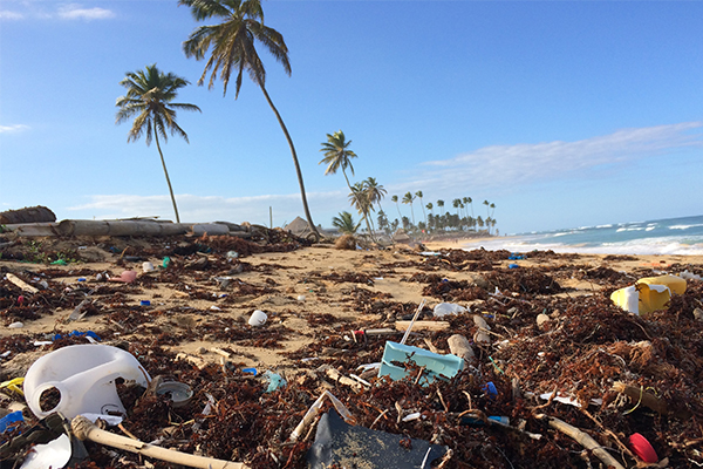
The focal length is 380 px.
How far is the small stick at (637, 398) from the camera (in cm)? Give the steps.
Edge pixels: (613, 384), (667, 408)
Physical span ≈ 32.9 cm
Apparent span = sqrt((667 - 613)^2 + (408 - 384)^2) = 59 px
Depth = focal length * physical span / apparent span = 380 * 32.9 / 59 = 211.9 cm
